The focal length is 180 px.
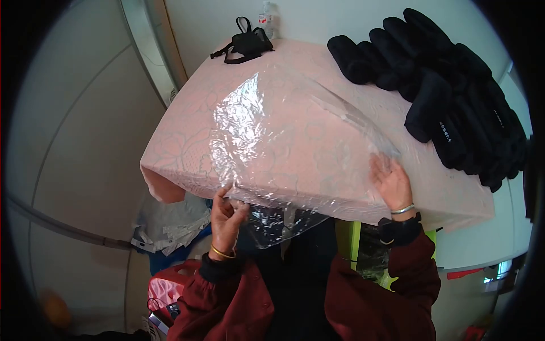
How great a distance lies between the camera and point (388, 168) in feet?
1.103

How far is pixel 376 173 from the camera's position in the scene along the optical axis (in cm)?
35.7

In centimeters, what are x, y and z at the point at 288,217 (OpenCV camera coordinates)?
(3.5, 7.8, 34.5)

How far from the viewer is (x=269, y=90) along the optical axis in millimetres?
492

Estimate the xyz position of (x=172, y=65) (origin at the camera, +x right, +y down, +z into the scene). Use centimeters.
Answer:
(-67.0, -76.2, 84.5)

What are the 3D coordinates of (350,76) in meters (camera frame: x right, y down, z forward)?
(0.286, -0.370, 0.503)

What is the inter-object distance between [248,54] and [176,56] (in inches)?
24.37

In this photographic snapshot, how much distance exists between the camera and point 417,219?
27.4 cm

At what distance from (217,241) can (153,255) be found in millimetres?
907

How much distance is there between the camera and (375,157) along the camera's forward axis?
0.359 m

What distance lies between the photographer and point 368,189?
14.22 inches

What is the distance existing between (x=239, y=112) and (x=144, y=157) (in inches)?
12.52

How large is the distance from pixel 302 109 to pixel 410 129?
38.7 centimetres

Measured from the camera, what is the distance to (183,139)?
0.412 metres

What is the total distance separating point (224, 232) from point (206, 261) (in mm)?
77

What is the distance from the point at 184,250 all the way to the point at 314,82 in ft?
3.566

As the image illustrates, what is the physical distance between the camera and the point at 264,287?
0.292m

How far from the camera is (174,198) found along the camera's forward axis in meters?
0.558
